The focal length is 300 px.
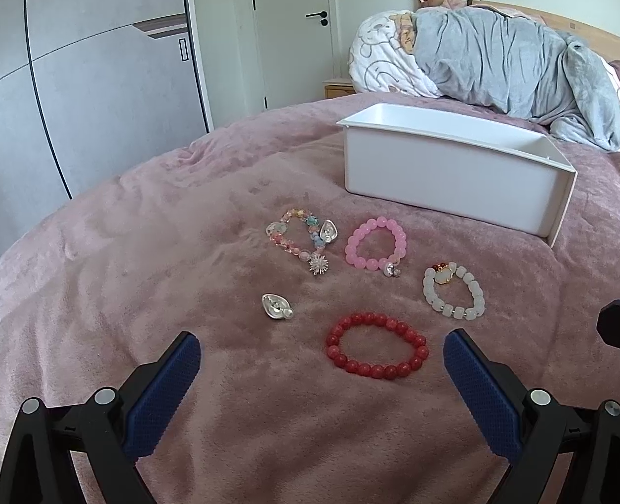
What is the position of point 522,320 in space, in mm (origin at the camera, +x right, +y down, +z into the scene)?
(184, 60, 212)

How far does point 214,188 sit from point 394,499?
16.62 inches

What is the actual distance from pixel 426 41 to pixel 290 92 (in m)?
1.683

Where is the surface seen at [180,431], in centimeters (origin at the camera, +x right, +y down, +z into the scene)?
(-8.7, 11.9, 16.3)

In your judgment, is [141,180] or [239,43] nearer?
[141,180]

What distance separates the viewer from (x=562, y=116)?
0.640 meters

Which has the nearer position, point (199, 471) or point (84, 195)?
point (199, 471)

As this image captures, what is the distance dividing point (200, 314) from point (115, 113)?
1.536 m

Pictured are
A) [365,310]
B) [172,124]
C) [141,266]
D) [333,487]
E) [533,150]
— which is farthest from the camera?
[172,124]

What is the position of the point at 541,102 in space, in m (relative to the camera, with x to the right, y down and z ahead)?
(0.784, -0.508, 0.713)

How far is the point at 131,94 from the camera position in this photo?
48.49 inches

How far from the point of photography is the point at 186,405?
178 mm

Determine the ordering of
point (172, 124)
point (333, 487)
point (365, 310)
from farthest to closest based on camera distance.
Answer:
1. point (172, 124)
2. point (365, 310)
3. point (333, 487)

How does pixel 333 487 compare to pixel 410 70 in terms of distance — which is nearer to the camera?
pixel 333 487

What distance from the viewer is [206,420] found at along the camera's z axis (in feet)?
0.556

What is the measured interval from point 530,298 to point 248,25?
2.794 meters

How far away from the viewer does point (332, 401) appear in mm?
183

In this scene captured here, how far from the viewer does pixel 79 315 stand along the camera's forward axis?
8.96 inches

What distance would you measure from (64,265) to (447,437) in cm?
44.4

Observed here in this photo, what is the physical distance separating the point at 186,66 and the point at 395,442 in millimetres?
1876

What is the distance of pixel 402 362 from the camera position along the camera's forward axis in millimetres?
202

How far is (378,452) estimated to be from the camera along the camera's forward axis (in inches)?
5.92

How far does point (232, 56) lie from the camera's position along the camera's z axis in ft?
6.992
